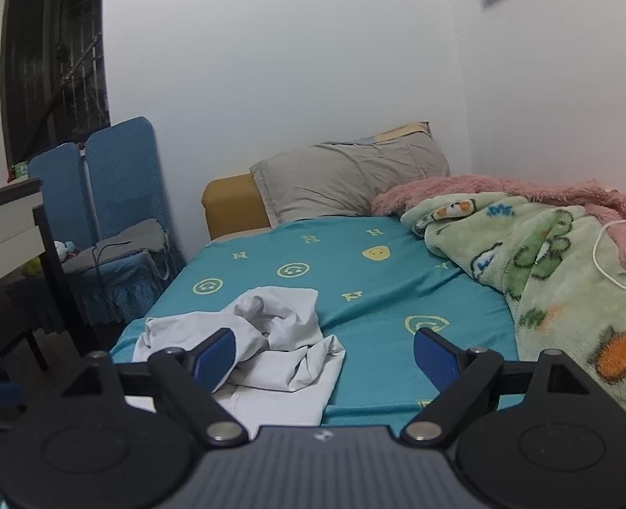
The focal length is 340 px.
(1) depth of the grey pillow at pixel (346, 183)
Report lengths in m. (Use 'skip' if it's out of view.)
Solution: about 1.117 metres
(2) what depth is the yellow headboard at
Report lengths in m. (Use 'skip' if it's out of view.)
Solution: about 1.214 metres
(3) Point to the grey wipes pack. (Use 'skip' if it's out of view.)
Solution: skip
